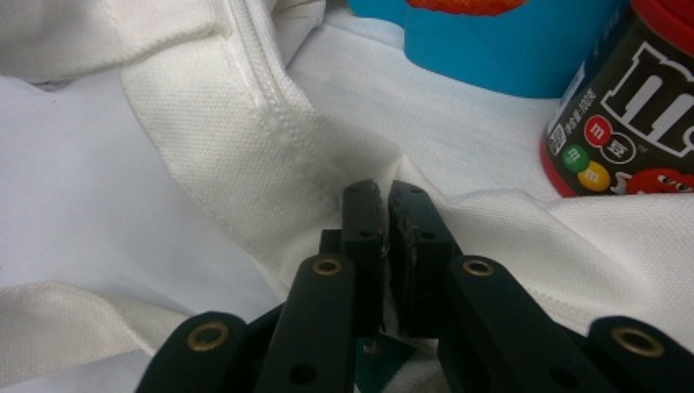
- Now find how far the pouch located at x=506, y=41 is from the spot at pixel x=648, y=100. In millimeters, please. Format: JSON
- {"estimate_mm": 65}
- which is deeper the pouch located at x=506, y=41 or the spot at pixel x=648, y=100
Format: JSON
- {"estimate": "pouch located at x=506, y=41"}
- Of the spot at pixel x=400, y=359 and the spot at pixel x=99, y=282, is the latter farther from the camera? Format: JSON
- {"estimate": true}
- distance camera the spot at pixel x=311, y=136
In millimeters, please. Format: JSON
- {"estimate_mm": 94}
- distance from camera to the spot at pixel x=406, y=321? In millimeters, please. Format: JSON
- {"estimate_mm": 77}
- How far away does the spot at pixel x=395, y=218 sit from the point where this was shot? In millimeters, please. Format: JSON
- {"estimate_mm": 85}
